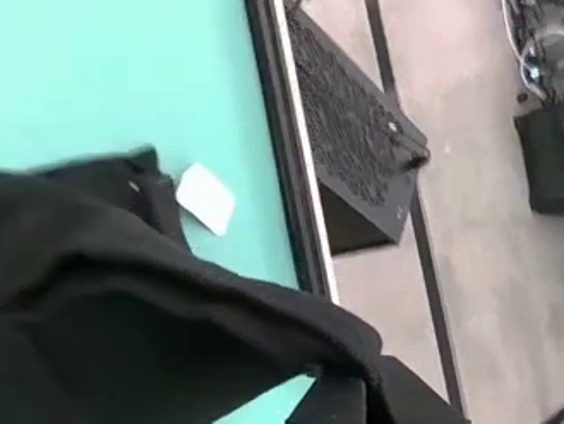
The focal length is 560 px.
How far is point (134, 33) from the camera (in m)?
0.397
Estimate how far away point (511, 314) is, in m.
2.578
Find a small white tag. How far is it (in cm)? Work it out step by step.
Position in the image: (203, 196)
Opposite edges: (182, 177), (231, 218)
Size in pixels = √((231 - 182)² + (218 - 177)²) = 64 px
Real size ≈ 4.8 cm
Depth = focal length · real size / size in pixels = 560 · 4.8 / 64 = 42.0 cm
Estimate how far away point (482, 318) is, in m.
2.414
